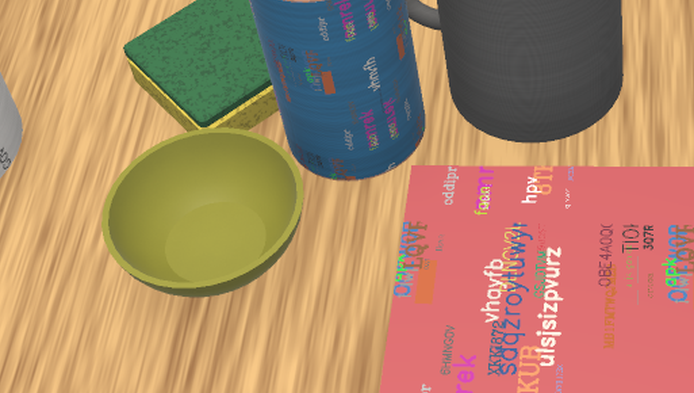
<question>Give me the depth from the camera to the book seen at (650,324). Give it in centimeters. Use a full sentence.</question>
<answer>In this image, the depth of the book seen at (650,324) is roughly 61.8 centimeters.</answer>
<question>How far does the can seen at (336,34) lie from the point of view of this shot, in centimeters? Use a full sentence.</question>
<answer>Looking through the camera, the can seen at (336,34) is about 63.7 centimeters away.</answer>
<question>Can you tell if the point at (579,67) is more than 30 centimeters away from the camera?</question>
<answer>Yes.</answer>
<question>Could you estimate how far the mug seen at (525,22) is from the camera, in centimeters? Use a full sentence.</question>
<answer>The scene depth at the mug seen at (525,22) is 65.3 centimeters.</answer>
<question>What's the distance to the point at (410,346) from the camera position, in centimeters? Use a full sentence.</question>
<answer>The point at (410,346) lies at roughly 62.9 centimeters from the camera.</answer>
